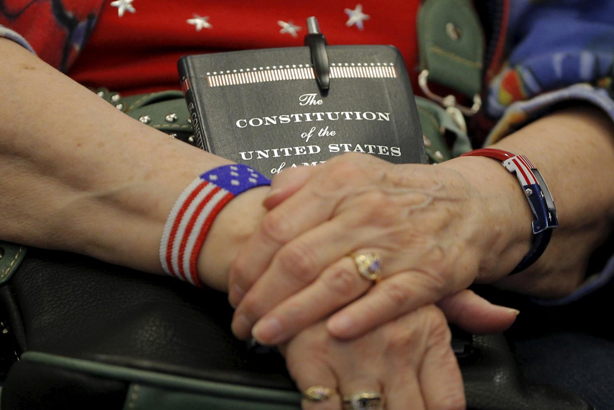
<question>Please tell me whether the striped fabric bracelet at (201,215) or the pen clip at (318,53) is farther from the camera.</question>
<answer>the pen clip</answer>
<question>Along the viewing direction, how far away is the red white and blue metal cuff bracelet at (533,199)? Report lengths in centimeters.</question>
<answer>approximately 45.9 centimeters</answer>
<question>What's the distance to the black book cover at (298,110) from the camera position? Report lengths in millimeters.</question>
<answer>approximately 459 millimeters</answer>
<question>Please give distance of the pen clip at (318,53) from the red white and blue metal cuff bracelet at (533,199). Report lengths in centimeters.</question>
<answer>approximately 13.0 centimeters</answer>
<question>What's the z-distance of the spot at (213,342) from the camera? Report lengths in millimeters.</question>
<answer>approximately 389 millimeters</answer>
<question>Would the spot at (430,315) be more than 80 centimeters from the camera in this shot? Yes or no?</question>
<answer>no</answer>
